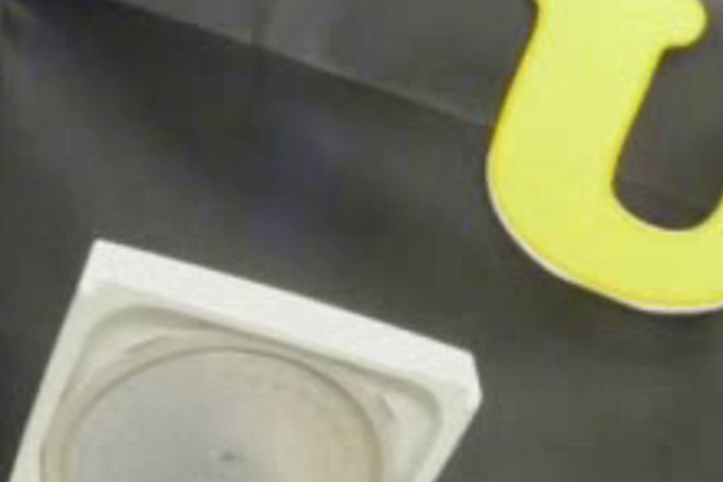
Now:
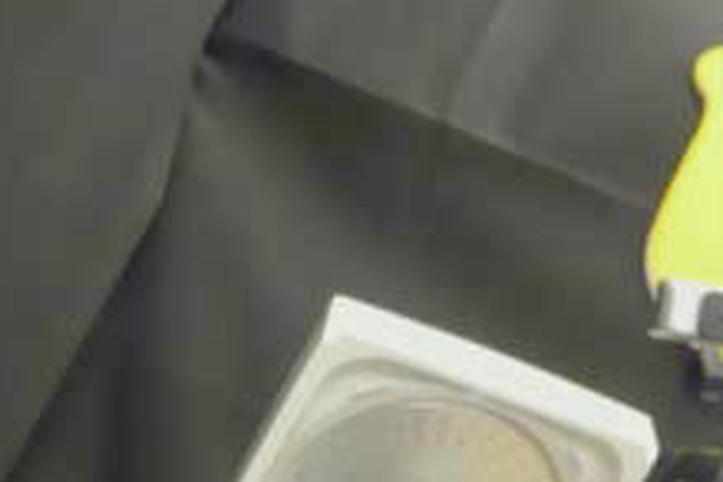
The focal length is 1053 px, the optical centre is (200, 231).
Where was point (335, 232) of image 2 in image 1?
[157, 172]
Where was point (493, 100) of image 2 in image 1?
[312, 21]
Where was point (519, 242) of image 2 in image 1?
[352, 168]
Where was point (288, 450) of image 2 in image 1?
[66, 412]
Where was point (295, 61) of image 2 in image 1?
out of view
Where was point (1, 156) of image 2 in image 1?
out of view
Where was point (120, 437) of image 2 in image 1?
out of view
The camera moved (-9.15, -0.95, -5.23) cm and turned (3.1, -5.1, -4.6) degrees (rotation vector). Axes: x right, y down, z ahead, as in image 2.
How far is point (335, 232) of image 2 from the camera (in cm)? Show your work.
In image 1: (157, 172)
Lens distortion: too large to triangulate
Depth ≈ 118.3 cm
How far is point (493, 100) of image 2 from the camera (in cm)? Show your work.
In image 1: (312, 21)
Lens distortion: too large to triangulate
Depth ≈ 110.9 cm
